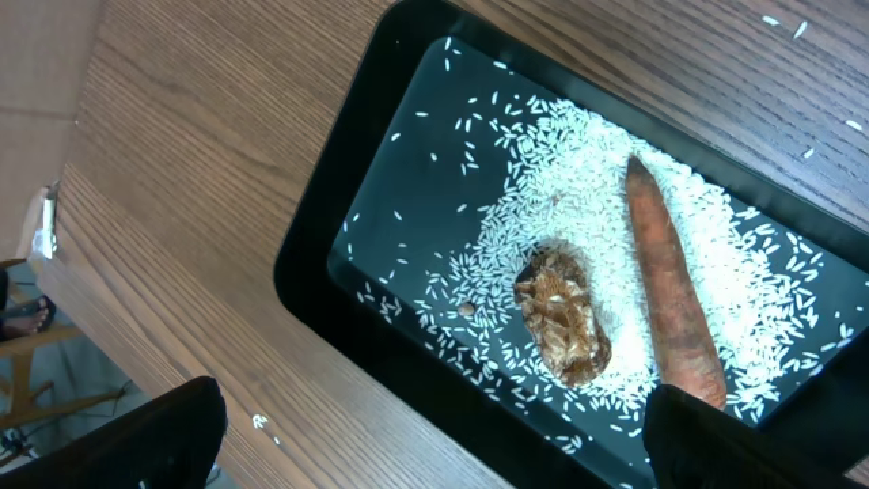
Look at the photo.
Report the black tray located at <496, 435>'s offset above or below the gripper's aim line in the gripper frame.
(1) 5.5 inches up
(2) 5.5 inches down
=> (2)
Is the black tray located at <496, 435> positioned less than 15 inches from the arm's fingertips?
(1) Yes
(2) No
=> (1)
